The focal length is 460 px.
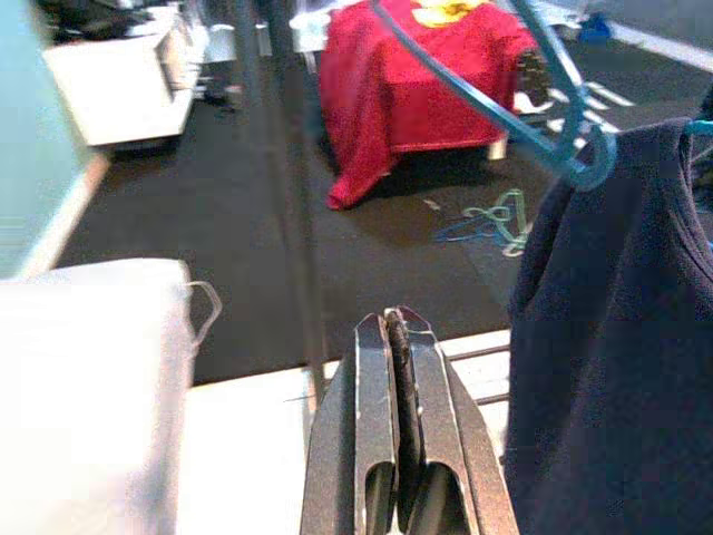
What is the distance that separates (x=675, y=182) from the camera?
0.865 feet

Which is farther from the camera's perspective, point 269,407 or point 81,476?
point 269,407

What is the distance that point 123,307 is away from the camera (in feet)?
2.382

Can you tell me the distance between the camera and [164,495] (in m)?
0.550

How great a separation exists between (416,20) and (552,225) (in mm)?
1327

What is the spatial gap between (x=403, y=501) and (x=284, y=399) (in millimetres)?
982

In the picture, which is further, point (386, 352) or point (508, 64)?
point (508, 64)

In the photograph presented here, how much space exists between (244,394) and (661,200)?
92.7 cm

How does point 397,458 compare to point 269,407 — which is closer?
point 397,458

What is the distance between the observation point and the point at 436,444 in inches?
2.72

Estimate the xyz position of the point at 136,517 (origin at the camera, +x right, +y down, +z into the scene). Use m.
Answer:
(-0.257, 0.282, 0.501)

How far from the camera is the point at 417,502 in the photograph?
0.069 m

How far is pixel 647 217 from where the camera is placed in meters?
0.285

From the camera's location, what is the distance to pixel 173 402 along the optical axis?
64.3 centimetres

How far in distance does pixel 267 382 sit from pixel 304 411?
120 mm

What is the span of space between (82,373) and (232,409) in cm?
41.1

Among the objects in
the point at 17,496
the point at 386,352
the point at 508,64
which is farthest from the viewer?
the point at 508,64

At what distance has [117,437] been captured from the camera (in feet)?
1.821

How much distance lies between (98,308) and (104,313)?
0.019 m

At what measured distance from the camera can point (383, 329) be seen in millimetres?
95

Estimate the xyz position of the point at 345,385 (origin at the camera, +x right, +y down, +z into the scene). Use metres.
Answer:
(-0.003, 0.021, 0.081)

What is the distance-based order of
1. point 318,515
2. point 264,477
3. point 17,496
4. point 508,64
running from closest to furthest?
point 318,515
point 17,496
point 264,477
point 508,64

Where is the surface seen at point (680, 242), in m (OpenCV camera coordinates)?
(0.189, -0.015, 0.269)
